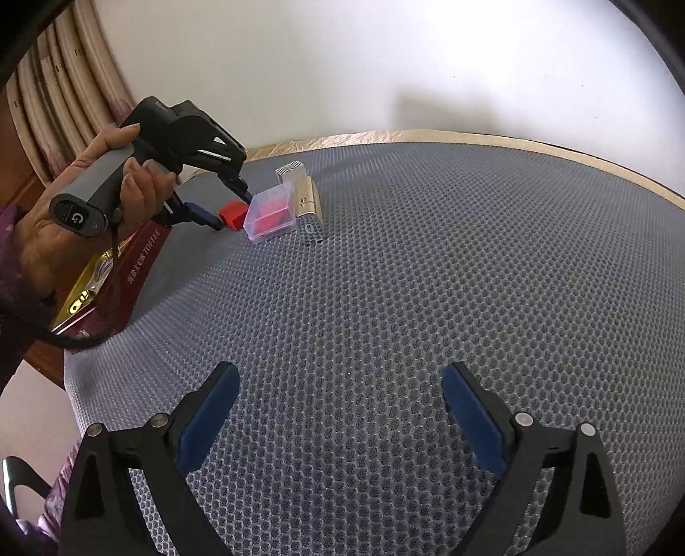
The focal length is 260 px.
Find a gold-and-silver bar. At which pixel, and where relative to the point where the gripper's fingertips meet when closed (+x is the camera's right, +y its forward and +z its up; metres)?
(309, 210), offset (-0.027, 0.077, 0.099)

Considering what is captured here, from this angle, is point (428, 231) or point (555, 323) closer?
point (555, 323)

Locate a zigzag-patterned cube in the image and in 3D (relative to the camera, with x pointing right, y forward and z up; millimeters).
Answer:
(290, 169), at (-60, 281, 136)

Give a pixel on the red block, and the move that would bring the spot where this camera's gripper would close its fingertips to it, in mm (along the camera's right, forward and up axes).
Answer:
[233, 213], offset (-130, 159, 125)

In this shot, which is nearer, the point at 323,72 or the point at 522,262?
the point at 522,262

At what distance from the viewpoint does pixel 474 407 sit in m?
0.08

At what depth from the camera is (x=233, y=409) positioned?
0.14m

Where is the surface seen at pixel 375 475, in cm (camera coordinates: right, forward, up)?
(1.5, 9.7, -8.5)

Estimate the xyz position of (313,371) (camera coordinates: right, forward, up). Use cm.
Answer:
(-1.6, 14.2, -4.7)

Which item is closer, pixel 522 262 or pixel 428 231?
pixel 522 262

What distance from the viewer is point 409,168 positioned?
268mm

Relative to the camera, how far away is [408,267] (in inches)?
6.83

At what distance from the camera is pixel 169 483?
0.04 meters

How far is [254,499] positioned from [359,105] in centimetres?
55.4

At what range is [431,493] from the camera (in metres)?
0.08

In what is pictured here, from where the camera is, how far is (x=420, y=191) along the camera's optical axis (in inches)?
9.14

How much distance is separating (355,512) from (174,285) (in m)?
0.27

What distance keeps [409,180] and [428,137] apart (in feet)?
0.46

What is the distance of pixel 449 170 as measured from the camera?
0.805 ft

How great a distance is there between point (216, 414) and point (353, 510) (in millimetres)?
74
